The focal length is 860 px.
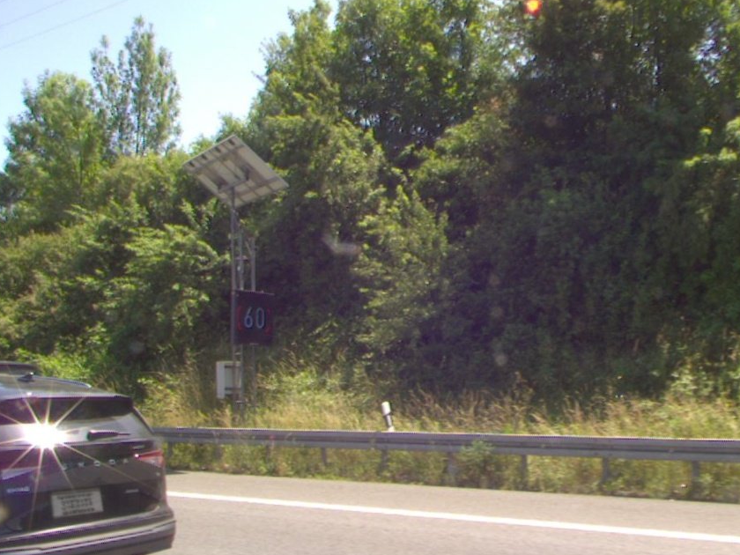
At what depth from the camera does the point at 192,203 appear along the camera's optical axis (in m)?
28.8

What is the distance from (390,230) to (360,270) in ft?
9.54

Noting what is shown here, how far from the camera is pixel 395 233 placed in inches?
780

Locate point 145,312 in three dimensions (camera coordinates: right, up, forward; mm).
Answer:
(-6186, -969, 24495)

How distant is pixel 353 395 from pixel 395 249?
332cm

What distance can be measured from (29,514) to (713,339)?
14237mm

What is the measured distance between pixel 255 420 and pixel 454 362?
4518 millimetres

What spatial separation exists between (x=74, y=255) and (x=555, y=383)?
20066 millimetres

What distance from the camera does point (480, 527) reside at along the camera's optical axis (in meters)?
9.13

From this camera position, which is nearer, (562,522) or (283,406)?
(562,522)

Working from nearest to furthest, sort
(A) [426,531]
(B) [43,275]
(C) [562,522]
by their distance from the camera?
1. (A) [426,531]
2. (C) [562,522]
3. (B) [43,275]

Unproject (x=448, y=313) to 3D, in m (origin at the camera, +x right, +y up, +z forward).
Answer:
(1.73, -0.74, 18.75)

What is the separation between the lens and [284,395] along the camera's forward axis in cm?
2006

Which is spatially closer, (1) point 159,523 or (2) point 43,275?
(1) point 159,523

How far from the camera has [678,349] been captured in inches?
669

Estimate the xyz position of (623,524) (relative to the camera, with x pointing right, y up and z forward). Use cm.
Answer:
(286, -266, 935)

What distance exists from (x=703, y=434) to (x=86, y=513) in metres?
9.61

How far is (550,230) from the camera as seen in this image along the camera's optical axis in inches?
708

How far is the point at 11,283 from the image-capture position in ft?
101

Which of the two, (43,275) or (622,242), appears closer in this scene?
(622,242)

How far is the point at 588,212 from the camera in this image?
1838 cm

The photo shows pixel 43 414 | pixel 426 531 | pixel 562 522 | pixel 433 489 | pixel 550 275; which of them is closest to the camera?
pixel 43 414

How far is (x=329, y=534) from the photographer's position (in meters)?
8.88
